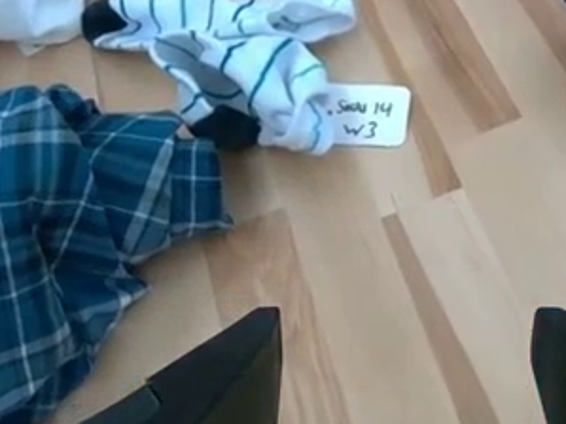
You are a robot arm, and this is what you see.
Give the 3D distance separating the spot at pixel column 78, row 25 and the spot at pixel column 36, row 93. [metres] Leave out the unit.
0.171
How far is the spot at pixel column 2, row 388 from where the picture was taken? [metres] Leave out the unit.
0.258
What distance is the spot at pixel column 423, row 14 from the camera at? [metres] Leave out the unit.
0.361
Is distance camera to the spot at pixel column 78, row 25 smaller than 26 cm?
no
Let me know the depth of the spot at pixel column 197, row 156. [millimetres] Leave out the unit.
287
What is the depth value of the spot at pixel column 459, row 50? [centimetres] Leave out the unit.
34.2
